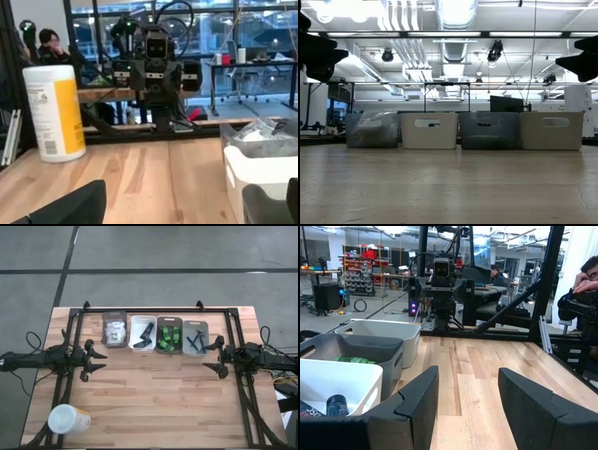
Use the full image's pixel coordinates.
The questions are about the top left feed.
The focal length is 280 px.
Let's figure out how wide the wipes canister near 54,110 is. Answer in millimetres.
My estimate is 104 mm.
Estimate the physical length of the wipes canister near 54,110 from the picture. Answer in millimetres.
I'd put the wipes canister near 54,110 at 213 mm.
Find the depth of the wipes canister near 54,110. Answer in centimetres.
Approximately 61.1 cm.
